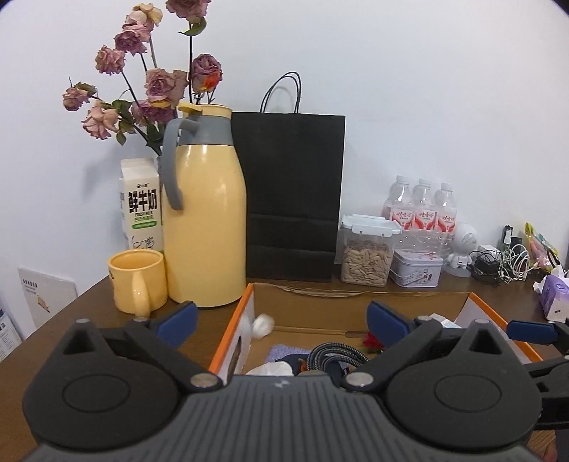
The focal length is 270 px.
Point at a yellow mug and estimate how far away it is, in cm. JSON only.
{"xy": [138, 280], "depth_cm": 32.1}
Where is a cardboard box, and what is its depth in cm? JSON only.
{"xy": [355, 302], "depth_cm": 33.4}
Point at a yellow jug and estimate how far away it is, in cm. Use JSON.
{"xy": [204, 227], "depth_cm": 36.8}
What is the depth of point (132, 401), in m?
0.04
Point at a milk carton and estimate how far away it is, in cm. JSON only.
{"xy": [141, 202], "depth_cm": 44.2}
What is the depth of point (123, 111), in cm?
43.5
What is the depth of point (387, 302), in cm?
33.1
